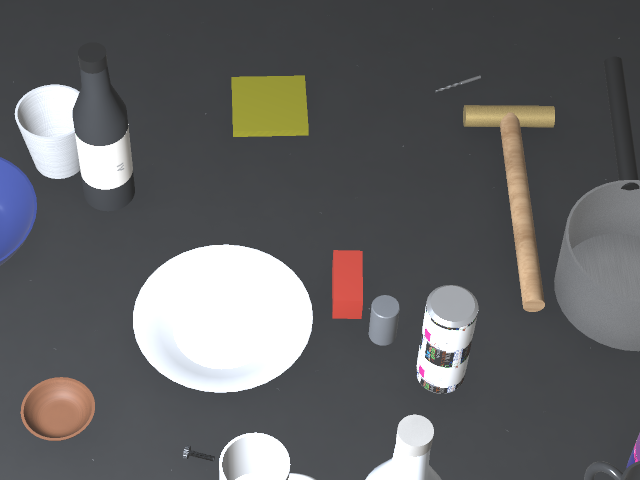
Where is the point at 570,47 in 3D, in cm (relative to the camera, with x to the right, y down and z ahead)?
(32.6, -25.0, 190.6)

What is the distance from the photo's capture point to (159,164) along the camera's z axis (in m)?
1.760

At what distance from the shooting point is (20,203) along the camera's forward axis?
5.510 ft

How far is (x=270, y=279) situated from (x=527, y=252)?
0.964 feet

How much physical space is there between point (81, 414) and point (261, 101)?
48.4 centimetres

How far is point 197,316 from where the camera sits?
1.622 m

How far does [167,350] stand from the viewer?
5.205ft

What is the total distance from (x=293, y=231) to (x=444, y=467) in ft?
1.136

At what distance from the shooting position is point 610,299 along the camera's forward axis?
1.557 meters

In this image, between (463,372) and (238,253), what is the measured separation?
0.292 metres

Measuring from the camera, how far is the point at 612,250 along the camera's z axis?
66.85 inches

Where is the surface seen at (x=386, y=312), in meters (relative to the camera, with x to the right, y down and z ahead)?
(0.071, 0.078, 1.572)

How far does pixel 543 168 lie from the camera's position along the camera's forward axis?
5.829 ft

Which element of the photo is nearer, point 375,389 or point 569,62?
point 375,389

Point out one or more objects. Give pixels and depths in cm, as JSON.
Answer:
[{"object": "bottle", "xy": [102, 134], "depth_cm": 160.8}, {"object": "block", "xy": [347, 284], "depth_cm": 161.8}]

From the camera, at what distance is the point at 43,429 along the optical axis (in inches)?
60.13

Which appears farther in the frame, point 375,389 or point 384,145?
point 384,145

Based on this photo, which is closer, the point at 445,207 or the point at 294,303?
the point at 294,303
